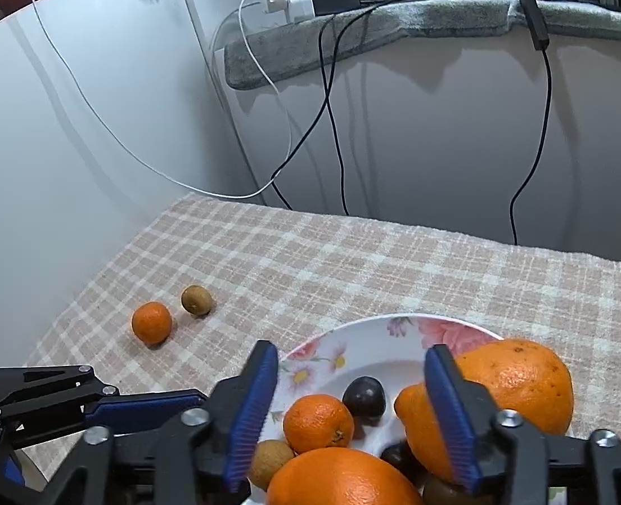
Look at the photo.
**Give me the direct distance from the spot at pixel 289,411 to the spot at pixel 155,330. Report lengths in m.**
0.17m.

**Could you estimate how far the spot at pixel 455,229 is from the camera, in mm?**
464mm.

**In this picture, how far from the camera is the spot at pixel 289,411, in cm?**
17cm.

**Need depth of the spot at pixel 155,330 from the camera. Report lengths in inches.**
11in.

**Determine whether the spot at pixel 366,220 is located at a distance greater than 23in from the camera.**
No.

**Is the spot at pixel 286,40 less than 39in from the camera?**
Yes.

